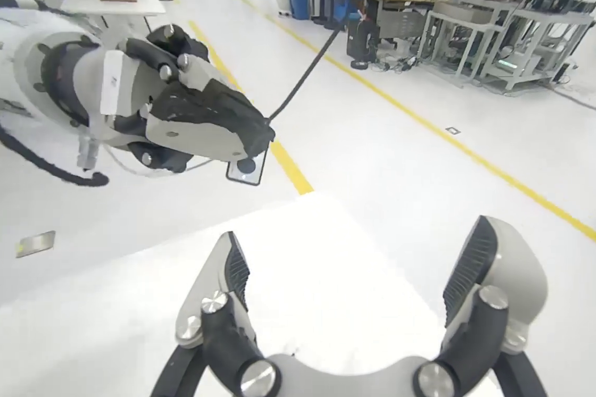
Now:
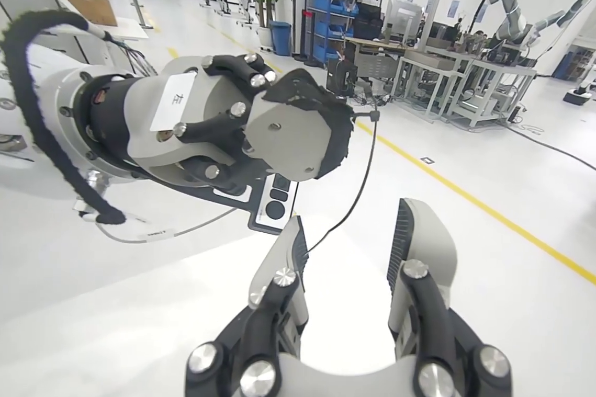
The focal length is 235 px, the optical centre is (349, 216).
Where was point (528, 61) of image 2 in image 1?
[584, 6]
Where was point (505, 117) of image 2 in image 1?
[549, 77]
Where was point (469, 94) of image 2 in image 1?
[507, 52]
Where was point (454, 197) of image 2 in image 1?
[479, 171]
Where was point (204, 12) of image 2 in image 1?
out of view
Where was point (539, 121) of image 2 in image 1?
[592, 79]
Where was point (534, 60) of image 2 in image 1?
[592, 4]
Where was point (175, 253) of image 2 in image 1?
[202, 226]
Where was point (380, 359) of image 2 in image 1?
[366, 328]
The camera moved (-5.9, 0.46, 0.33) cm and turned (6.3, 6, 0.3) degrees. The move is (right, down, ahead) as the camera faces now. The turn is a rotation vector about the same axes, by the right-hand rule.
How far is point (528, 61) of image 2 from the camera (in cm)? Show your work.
Match in image 1: (584, 6)
Lens distortion: small
Corrected for the turn = (584, 6) rotated by (-6.3, -6, -0.3) degrees = (523, 62)
Shift in x = 523 - 528 = -5 px, too small to triangulate
Estimated depth ~ 345.1 cm
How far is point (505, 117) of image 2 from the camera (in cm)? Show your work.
Match in image 1: (549, 77)
Lens distortion: small
Corrected for the turn = (549, 77) rotated by (-6.3, -6, -0.3) degrees = (500, 118)
Shift in x = 500 - 505 = -5 px, too small to triangulate
Estimated depth ~ 375.1 cm
